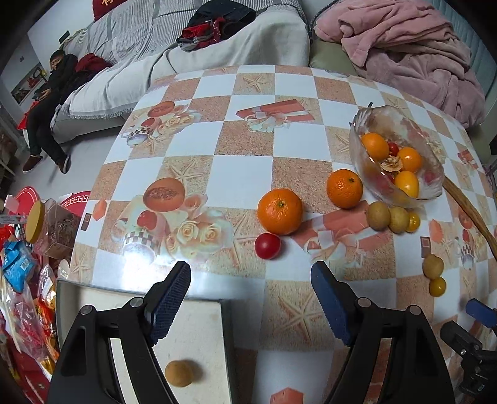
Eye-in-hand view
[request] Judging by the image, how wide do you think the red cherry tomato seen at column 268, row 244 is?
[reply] 2.1 centimetres or so.
